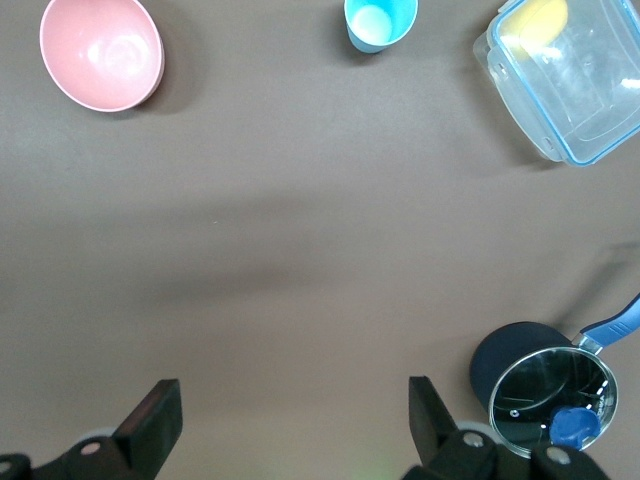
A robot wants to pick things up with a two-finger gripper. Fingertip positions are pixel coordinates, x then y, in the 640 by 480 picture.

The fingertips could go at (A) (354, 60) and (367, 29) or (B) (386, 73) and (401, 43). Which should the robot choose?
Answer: A

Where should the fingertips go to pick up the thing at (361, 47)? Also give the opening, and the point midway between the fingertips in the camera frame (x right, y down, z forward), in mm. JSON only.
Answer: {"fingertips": [[357, 57], [367, 36]], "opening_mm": 26, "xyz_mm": [48, -234, 463]}

